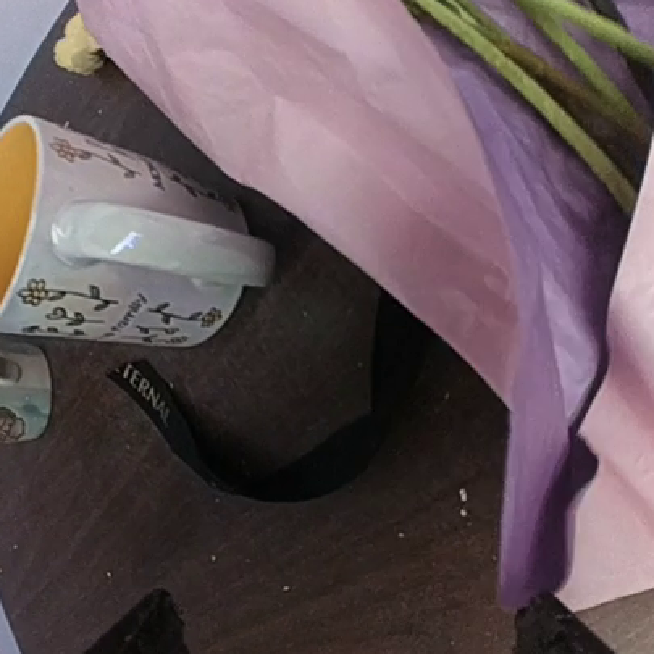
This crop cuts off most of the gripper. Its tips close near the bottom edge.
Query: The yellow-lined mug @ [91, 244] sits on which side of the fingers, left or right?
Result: left
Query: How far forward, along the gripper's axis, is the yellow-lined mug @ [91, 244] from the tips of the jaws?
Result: 9.5 cm
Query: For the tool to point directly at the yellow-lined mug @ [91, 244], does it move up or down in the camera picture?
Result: up
